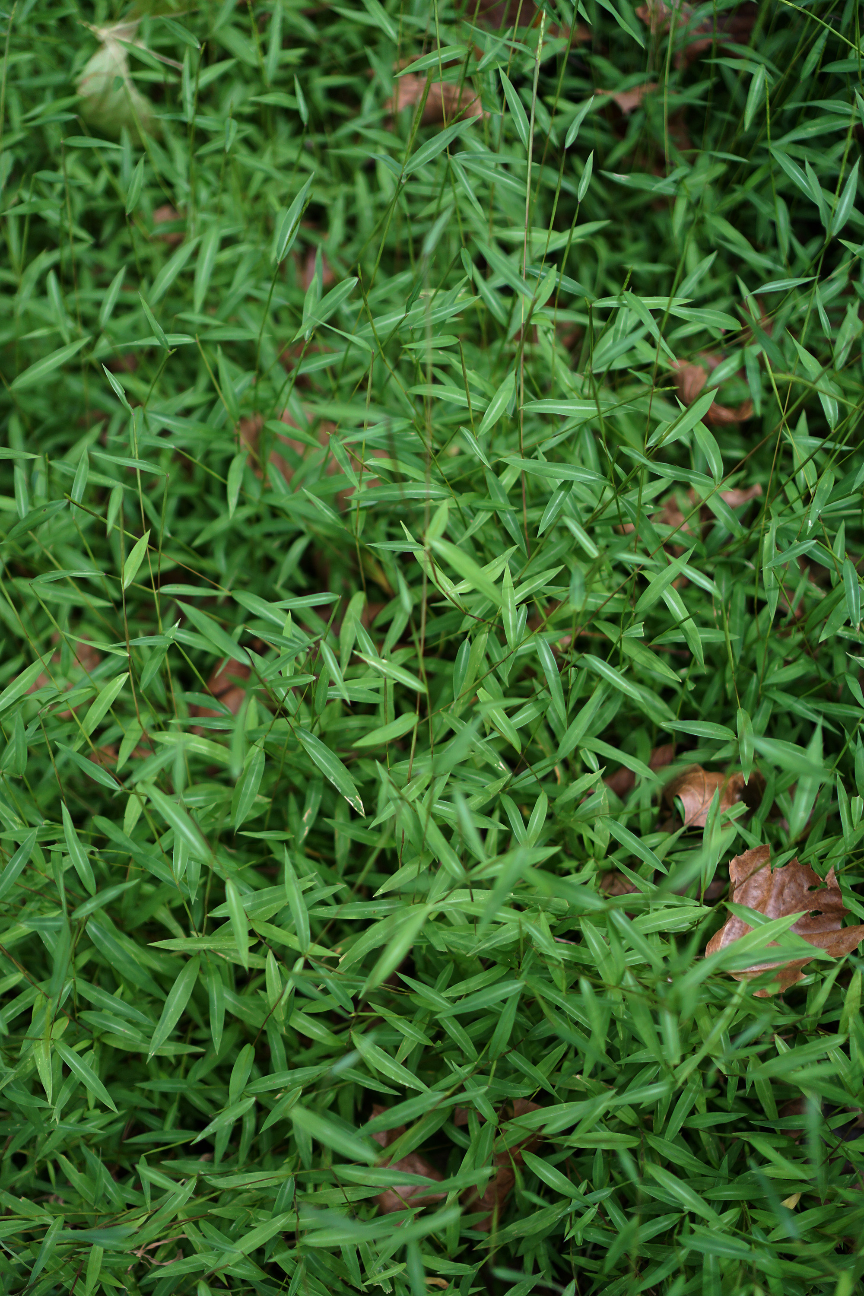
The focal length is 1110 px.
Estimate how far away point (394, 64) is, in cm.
75.9
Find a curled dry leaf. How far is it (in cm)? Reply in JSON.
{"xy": [114, 84], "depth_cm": 75.0}
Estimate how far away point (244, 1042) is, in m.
0.605
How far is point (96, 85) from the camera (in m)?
0.757
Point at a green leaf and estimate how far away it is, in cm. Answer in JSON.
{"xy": [175, 1005], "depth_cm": 56.4}
